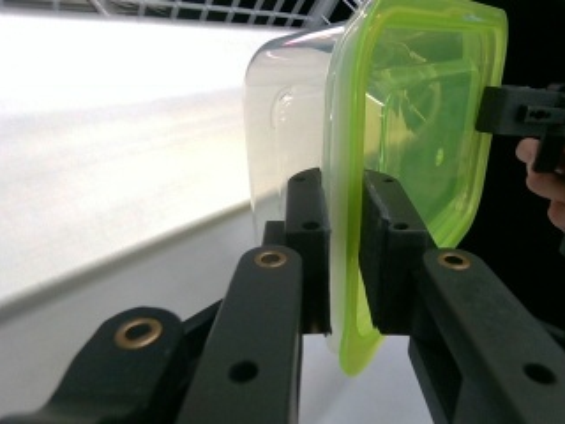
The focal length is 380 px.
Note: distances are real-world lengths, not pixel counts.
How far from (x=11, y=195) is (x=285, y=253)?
1.160ft

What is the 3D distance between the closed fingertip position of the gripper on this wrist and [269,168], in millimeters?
75

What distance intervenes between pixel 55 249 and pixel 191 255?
0.373 ft

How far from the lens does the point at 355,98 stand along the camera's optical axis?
3.78 inches

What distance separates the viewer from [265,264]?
75 mm

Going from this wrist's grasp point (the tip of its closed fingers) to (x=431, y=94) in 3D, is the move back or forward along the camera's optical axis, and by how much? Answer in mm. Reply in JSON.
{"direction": "forward", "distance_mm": 79}

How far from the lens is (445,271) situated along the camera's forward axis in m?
0.071

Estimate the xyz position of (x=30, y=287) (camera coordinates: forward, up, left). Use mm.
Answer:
(310, -58, 192)

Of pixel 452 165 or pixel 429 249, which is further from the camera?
pixel 452 165

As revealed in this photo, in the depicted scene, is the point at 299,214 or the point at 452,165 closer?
the point at 299,214

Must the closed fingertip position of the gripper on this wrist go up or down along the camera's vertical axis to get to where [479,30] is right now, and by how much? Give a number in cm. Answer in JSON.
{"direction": "up", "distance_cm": 8.6}

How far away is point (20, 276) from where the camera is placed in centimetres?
31.1

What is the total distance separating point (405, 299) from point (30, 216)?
354 millimetres

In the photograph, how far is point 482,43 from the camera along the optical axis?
18.9 centimetres

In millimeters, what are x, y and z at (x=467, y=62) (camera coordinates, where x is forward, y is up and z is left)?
(190, 77, -96)

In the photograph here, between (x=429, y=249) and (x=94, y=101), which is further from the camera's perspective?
(x=94, y=101)

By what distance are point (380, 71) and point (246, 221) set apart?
12.00 inches

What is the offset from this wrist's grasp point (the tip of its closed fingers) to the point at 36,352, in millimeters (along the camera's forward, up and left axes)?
(180, -105, 189)

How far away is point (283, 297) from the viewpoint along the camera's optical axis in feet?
0.213

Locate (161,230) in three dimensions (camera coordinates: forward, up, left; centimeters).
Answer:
(39.0, -1.8, 11.8)

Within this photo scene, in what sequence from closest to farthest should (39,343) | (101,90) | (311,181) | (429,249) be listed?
(429,249) < (311,181) < (39,343) < (101,90)

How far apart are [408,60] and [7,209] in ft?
1.111

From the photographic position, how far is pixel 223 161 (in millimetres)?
476

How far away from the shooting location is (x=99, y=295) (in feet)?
1.078

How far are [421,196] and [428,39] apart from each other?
0.081m

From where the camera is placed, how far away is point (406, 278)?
0.082 meters

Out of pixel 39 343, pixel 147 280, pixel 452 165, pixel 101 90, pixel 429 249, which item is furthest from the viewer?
pixel 101 90
